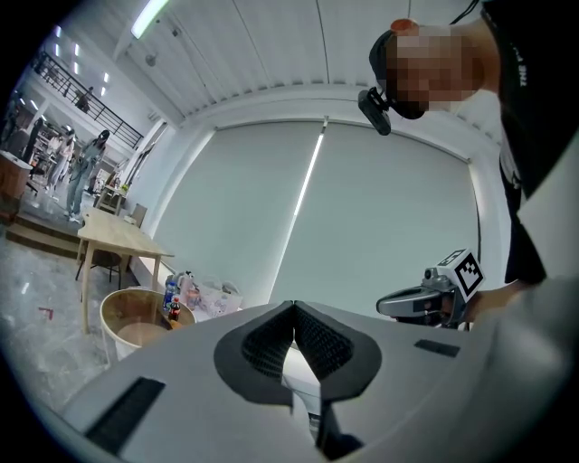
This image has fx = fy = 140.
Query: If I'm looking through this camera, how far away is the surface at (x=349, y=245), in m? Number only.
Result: 0.907
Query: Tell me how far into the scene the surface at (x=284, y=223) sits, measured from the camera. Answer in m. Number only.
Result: 1.077
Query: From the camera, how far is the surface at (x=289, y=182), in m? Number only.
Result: 1.155
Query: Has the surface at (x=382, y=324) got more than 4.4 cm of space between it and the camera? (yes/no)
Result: yes
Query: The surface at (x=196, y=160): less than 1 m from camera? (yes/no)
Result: no
